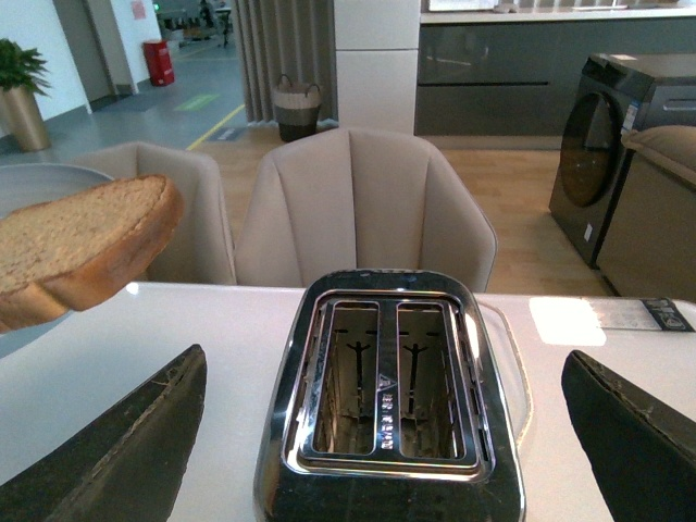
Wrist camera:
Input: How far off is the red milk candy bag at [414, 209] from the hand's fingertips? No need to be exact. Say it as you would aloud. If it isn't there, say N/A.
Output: N/A
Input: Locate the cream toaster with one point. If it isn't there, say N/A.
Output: N/A
